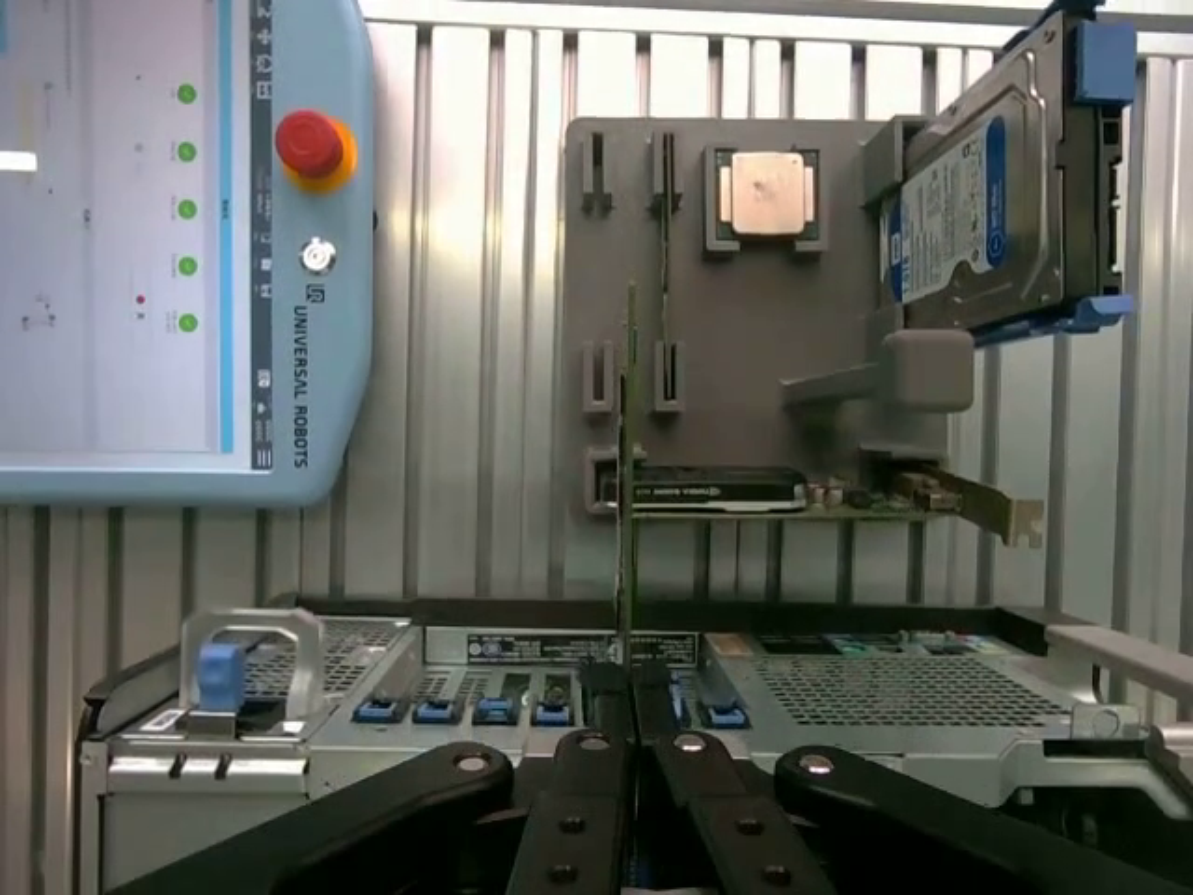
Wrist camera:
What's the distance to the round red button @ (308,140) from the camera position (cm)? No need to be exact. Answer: 34
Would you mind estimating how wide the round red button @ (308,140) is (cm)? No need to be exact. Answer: 3
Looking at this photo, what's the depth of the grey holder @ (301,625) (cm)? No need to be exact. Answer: 26
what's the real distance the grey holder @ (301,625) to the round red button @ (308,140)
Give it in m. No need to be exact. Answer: 0.22
